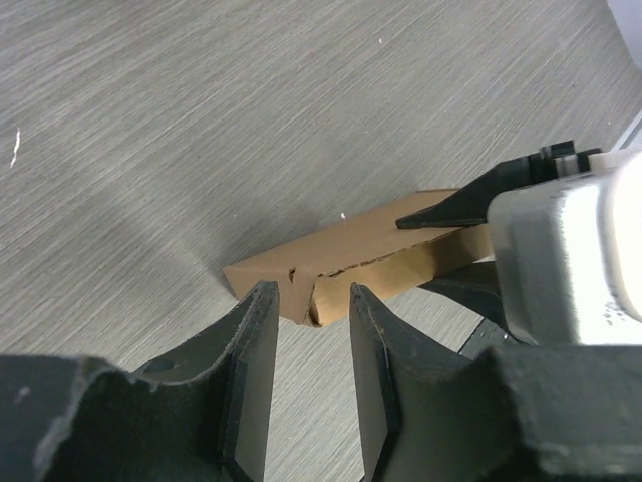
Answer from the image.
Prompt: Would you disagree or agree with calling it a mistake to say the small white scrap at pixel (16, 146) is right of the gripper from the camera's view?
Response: Agree.

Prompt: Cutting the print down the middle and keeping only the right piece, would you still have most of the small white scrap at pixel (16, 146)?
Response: No.

